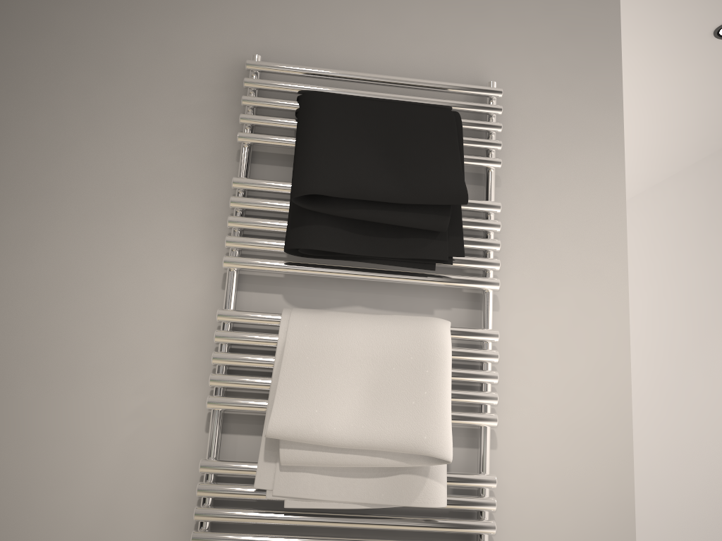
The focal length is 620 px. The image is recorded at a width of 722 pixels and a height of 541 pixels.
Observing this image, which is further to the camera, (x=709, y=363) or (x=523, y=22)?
(x=709, y=363)

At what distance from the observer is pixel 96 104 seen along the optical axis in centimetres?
111

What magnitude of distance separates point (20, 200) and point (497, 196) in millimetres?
836

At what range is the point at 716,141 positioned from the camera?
113 inches

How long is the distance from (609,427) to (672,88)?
1.79m

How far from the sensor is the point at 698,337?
297 centimetres

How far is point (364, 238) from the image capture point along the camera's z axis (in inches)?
40.3

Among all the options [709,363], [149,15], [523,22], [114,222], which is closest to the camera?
[114,222]

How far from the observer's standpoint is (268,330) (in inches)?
41.8

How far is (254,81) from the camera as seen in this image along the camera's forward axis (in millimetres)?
1106

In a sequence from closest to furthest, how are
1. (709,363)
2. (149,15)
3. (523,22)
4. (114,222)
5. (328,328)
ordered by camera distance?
(328,328)
(114,222)
(149,15)
(523,22)
(709,363)

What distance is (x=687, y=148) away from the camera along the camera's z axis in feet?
9.70

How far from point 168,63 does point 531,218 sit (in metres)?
0.72

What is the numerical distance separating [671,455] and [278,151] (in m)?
2.86

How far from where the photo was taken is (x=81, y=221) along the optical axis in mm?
1065

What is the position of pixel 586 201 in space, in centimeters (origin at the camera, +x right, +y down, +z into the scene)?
(42, -9, 117)

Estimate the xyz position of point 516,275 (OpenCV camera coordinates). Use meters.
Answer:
(0.28, 0.05, 1.13)

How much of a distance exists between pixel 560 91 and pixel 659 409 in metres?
2.59

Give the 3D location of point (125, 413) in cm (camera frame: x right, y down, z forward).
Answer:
(-38, 26, 101)

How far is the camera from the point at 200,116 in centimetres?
113

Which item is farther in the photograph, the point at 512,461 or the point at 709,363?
the point at 709,363

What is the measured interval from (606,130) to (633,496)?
2.19 feet

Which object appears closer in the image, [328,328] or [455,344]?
[328,328]
